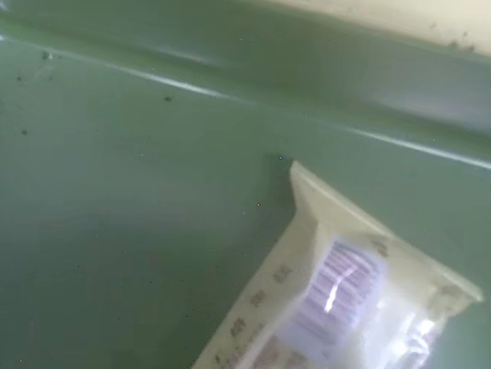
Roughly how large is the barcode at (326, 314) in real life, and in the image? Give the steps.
Real size ≈ 2.7 cm
Edge pixels: (303, 354), (365, 251)
Size in pixels = √((365 - 303)² + (354 - 251)²) = 120 px
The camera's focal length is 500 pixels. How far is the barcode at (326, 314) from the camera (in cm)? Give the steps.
Depth = focal length × real size / size in pixels = 500 × 2.7 / 120 = 11.2 cm
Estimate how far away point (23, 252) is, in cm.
12.5
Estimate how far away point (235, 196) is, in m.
0.130
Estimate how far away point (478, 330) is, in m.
0.128
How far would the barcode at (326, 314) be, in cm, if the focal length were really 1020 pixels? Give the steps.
Depth = focal length × real size / size in pixels = 1020 × 2.7 / 120 = 22.9 cm
